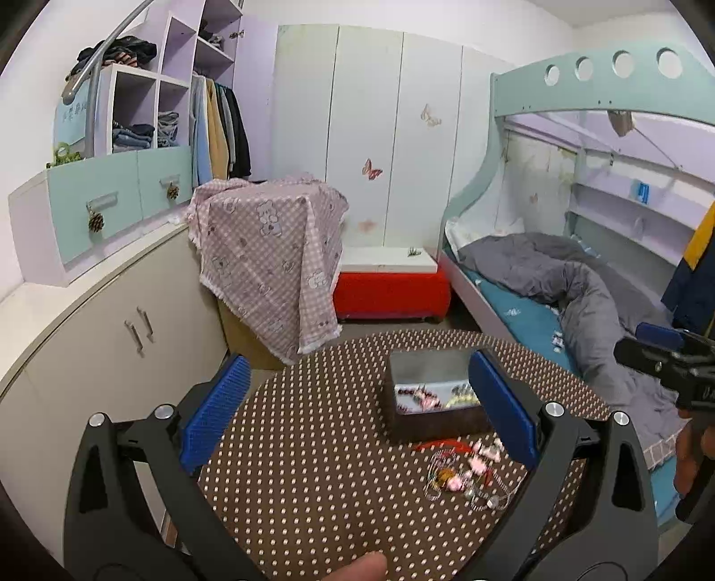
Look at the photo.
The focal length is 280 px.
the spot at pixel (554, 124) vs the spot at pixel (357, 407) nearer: spot at pixel (357, 407)
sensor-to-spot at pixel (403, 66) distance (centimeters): 130
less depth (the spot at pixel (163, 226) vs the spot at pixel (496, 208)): spot at pixel (163, 226)
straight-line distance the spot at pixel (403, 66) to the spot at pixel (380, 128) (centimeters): 45
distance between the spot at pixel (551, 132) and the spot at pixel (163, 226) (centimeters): 233
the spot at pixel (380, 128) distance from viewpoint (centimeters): 147
